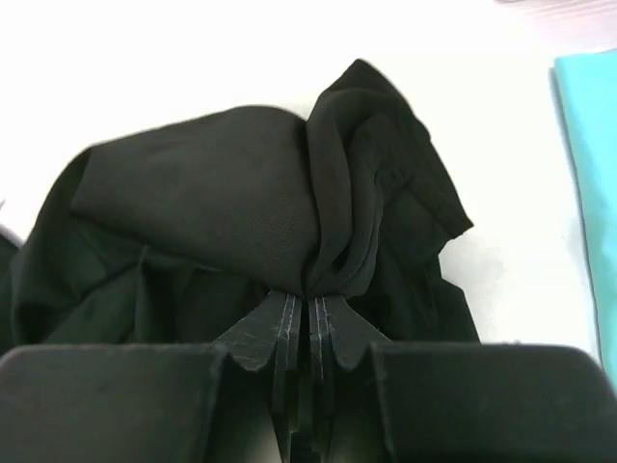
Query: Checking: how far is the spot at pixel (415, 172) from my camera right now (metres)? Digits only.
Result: 0.237
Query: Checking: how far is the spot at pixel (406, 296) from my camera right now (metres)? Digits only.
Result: 0.227
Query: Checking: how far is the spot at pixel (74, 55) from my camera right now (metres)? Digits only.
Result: 0.253
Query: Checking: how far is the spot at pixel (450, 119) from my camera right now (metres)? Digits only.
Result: 0.264
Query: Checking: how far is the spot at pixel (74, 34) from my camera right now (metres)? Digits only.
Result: 0.253
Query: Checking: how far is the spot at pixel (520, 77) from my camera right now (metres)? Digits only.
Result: 0.268
